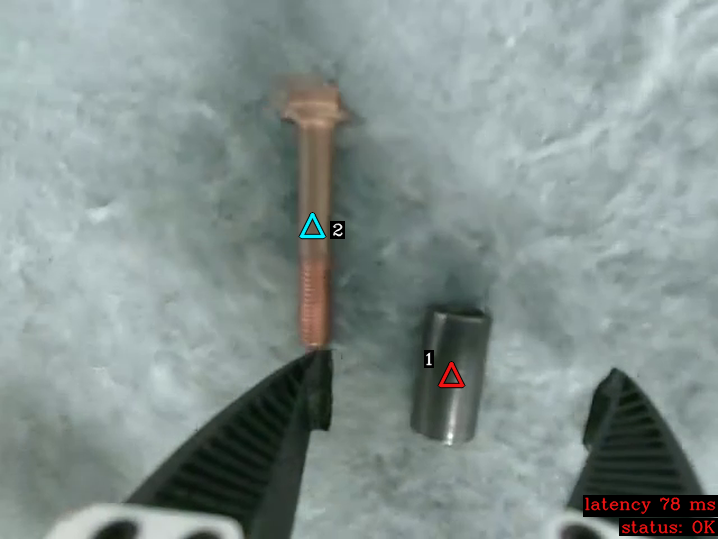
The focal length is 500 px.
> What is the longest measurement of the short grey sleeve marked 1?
around 1.3 inches
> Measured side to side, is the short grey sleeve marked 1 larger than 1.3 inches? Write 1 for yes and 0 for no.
0
